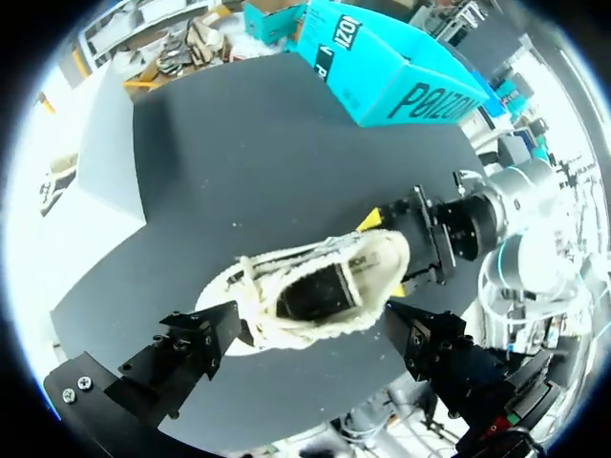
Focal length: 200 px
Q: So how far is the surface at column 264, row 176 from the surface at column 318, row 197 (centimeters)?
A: 7.8 cm
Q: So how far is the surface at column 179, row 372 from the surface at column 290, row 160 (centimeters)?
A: 27.0 cm
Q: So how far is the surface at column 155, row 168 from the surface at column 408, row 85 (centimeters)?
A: 39.2 cm
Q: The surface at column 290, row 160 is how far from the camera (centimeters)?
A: 26.8 cm
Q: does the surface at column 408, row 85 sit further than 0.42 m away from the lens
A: No
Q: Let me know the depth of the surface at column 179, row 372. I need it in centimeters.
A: 4.5 cm
